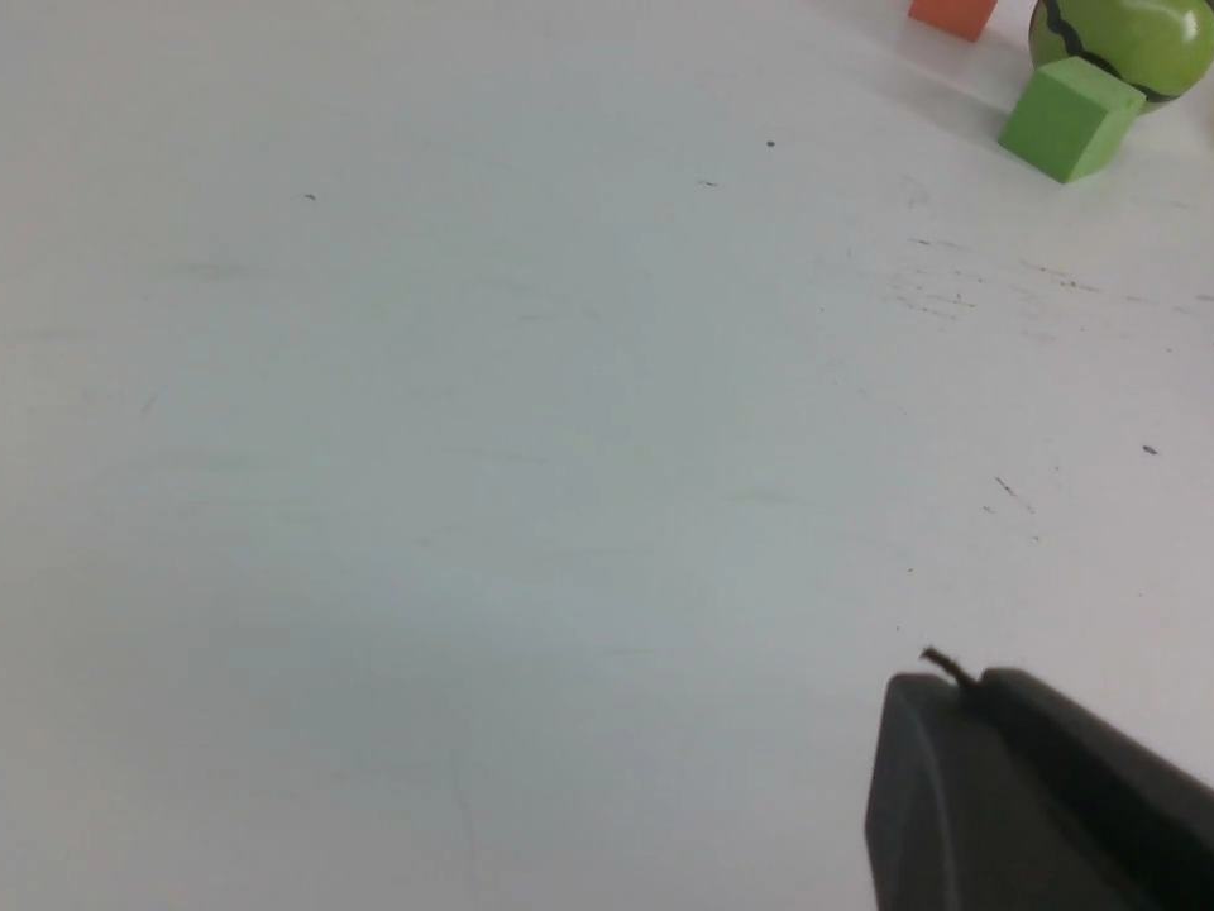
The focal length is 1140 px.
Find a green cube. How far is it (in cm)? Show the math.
Position in the image: (1069, 118)
Endpoints: (1024, 91), (1118, 148)
Size in pixels = sqrt((1118 - 1024)^2 + (148 - 91)^2) = 110 px
Real size ≈ 4.6 cm
Depth = focal length * real size / size in pixels = 1140 * 4.6 / 110 = 47.7 cm
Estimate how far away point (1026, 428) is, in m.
0.340
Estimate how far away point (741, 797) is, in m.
0.231
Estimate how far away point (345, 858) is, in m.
0.206
